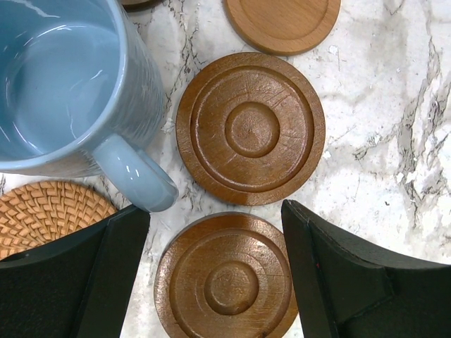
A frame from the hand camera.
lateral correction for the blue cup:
0.089 meters to the left
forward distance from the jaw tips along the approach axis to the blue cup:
0.078 meters
